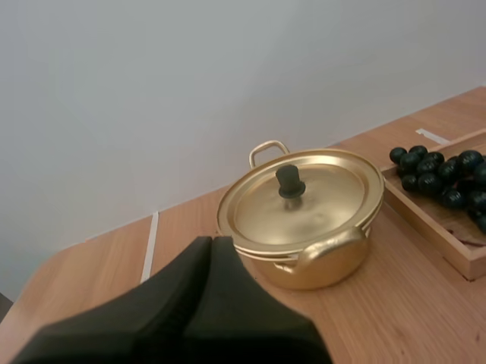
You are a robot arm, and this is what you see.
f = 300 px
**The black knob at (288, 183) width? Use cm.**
~2.1 centimetres

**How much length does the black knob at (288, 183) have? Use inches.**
~1.3 inches

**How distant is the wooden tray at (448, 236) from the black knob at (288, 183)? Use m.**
~0.147 metres

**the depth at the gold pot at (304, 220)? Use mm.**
~265 millimetres

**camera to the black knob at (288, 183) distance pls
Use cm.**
~28.9 centimetres

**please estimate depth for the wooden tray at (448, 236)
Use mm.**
~257 millimetres

